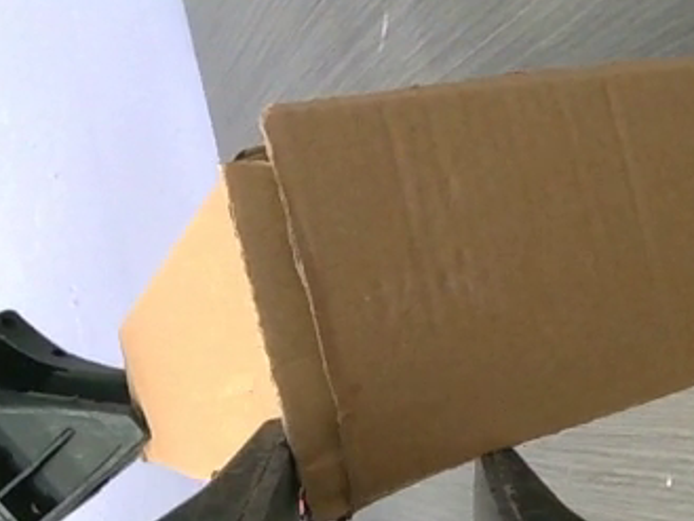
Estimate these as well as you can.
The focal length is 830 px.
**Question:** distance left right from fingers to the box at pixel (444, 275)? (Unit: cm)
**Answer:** Right 0.8 centimeters

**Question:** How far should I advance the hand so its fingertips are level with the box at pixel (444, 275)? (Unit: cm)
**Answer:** 0.7 centimeters

